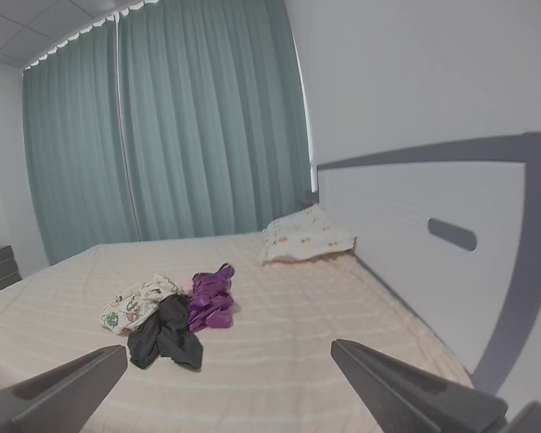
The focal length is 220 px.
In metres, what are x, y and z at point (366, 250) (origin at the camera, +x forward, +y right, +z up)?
(0.873, 0.390, -0.129)

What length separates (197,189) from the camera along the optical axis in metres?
1.915

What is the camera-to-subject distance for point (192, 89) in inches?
68.80

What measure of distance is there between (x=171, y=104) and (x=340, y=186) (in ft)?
5.312

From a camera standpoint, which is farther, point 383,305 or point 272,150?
point 272,150

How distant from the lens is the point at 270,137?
188.2 centimetres

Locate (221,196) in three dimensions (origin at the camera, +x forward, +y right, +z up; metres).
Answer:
(1.942, -0.436, 0.181)

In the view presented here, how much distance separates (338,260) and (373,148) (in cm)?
48.5

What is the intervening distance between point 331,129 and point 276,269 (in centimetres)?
85.8

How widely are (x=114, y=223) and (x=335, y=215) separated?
2.091 metres

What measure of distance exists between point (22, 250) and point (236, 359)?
310.3 cm

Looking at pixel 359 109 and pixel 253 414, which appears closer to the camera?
pixel 253 414

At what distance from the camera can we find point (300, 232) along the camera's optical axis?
1110 millimetres

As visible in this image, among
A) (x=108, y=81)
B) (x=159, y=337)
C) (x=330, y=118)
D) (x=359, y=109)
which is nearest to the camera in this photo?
(x=159, y=337)

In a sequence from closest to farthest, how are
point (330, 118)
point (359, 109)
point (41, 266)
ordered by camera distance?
point (359, 109)
point (330, 118)
point (41, 266)

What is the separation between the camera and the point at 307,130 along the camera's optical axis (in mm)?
1831

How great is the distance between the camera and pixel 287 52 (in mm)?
1742

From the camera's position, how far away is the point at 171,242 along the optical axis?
5.145 ft

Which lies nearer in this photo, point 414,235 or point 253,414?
point 253,414

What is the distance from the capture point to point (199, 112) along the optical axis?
70.54 inches

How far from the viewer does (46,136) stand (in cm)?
168.6

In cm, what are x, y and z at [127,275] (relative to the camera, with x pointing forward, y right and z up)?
(94.1, -72.4, -29.6)

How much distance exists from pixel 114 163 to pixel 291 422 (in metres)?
2.381
